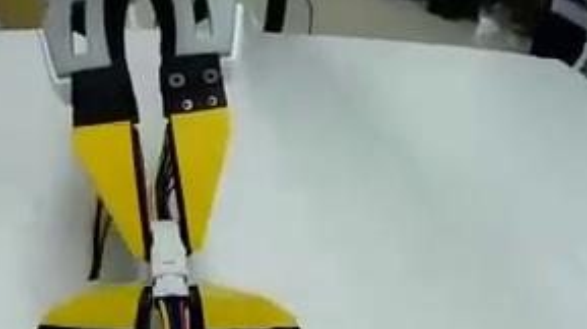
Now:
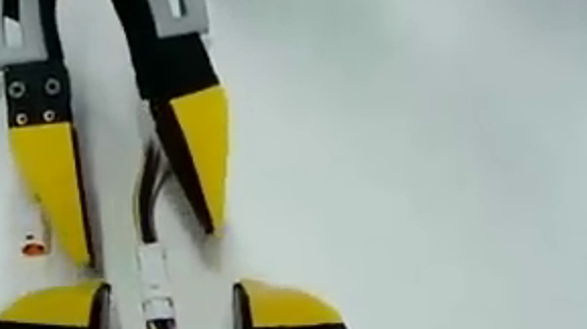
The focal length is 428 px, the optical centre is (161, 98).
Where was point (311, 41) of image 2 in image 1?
[329, 142]
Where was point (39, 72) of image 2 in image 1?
moved
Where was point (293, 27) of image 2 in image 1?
[314, 125]
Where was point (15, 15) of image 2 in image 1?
moved
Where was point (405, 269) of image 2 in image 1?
out of view
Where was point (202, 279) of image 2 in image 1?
out of view
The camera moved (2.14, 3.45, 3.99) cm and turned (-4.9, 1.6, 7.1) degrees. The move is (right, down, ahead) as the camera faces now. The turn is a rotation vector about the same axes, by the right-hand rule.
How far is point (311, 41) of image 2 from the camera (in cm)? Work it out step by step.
Match in image 1: (329, 142)
Lens distortion: too large to triangulate
Estimated depth: about 31.5 cm
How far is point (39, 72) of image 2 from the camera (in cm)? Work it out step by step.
Match in image 1: it moved, so can't triangulate
Estimated depth: about 14.0 cm
